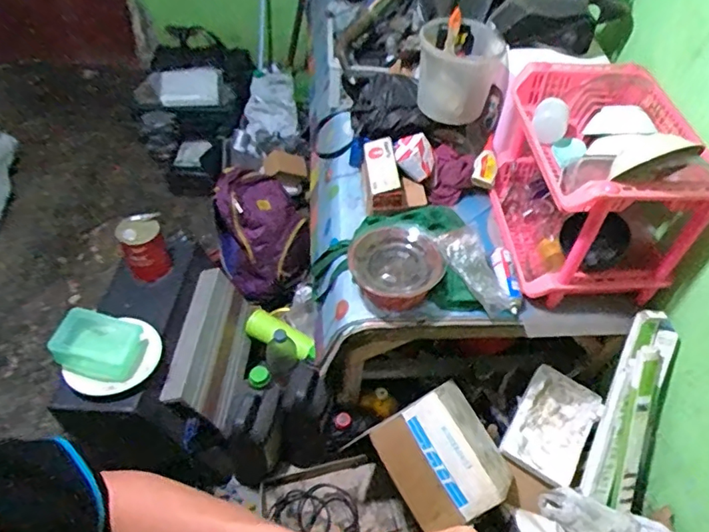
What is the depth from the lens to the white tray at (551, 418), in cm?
132.6
